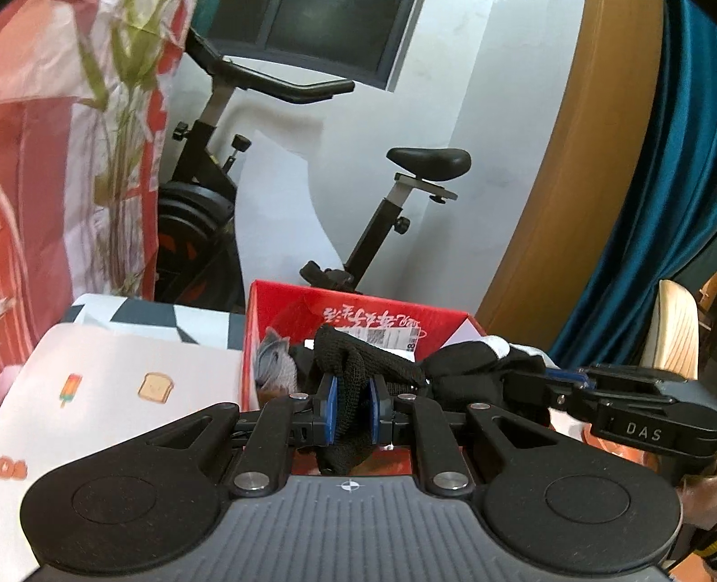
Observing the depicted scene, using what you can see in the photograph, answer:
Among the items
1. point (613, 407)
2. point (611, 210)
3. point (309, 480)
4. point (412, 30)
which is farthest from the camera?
point (412, 30)

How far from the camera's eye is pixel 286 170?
3.308 ft

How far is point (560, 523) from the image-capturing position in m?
0.041

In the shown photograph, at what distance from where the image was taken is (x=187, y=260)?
2.966 feet

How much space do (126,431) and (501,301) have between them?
0.838 meters

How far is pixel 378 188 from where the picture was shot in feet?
4.044

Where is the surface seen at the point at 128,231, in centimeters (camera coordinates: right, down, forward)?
(-48.2, -12.9, 58.5)

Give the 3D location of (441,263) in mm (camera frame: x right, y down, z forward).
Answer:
(290, -99, 1157)

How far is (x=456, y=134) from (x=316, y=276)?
0.801 m

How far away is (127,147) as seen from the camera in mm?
484

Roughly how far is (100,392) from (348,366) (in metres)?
0.345

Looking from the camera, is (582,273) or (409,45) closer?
(582,273)

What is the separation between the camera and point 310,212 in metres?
1.081

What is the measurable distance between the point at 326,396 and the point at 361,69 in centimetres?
136.3

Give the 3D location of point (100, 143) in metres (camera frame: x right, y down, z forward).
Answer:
(-0.412, -0.241, 0.384)

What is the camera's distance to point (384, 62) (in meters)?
1.120

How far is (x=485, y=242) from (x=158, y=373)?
873 mm

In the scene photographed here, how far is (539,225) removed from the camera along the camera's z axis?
73.0 cm

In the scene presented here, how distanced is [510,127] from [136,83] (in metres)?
0.961

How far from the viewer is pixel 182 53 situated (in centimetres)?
55.0

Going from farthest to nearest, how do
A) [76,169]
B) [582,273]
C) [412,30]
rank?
[412,30]
[582,273]
[76,169]

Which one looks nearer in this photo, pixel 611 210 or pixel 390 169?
pixel 611 210

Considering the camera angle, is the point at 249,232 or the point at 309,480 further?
the point at 249,232
